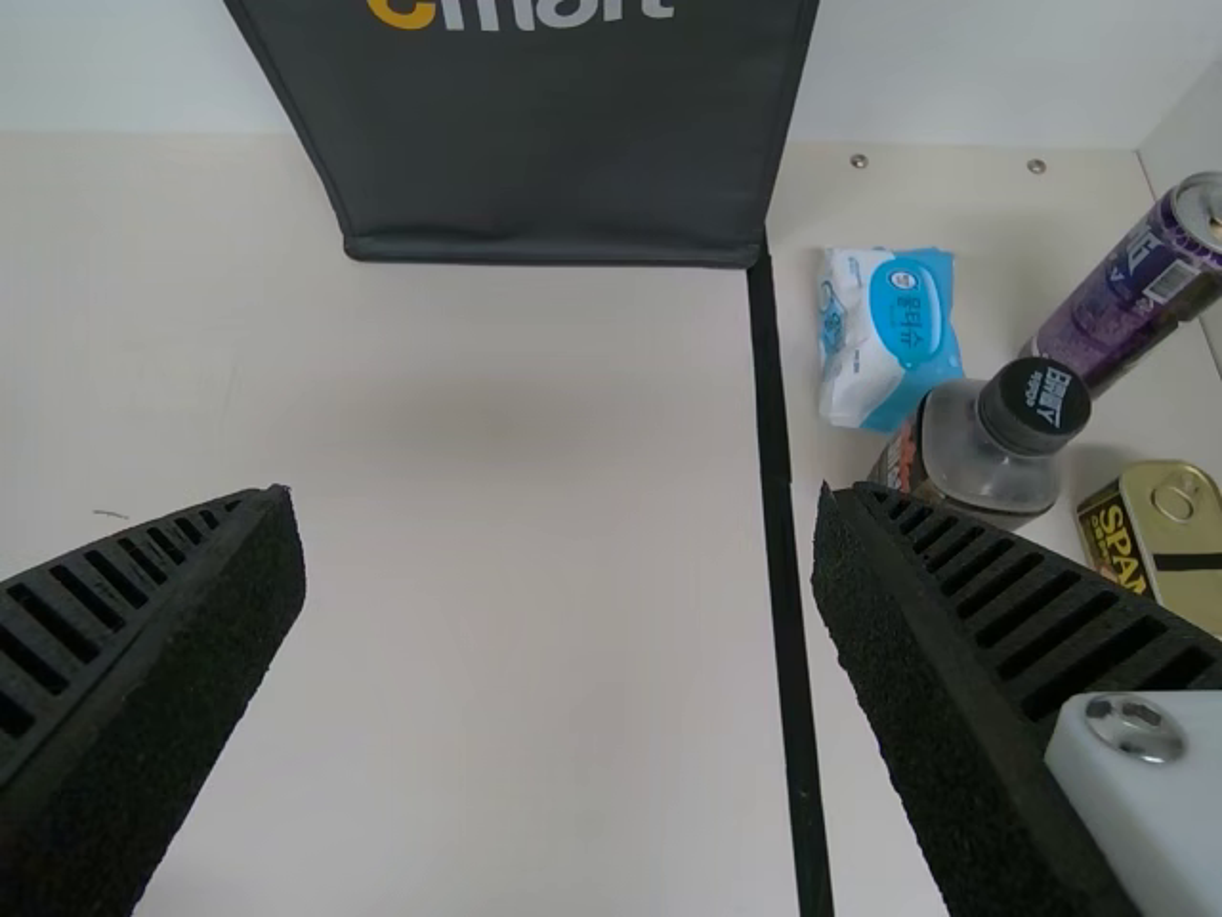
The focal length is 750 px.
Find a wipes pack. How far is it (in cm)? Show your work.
Position in the image: (888, 344)
Edges: (821, 341), (955, 341)
Size in the image = 955 - 821 = 134 px
Physical size ≈ 8.3 cm
Depth = focal length × physical size / size in the image = 750 × 8.3 / 134 = 46.5 cm
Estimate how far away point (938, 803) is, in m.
0.074
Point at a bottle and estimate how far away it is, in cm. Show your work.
Position in the image: (978, 447)
Edges: (920, 404), (1055, 458)
Size in the image = √((1055 - 920)² + (458 - 404)²) = 145 px
Physical size ≈ 6.5 cm
Depth = focal length × physical size / size in the image = 750 × 6.5 / 145 = 33.6 cm
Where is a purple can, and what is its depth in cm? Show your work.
Position in the image: (1159, 277)
Edges: (1112, 250), (1186, 319)
Size in the image = √((1186 - 1112)² + (319 - 250)²) = 101 px
Physical size ≈ 5.4 cm
Depth = focal length × physical size / size in the image = 750 × 5.4 / 101 = 40.1 cm
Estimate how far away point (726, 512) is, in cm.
46.6
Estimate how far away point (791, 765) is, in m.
0.404
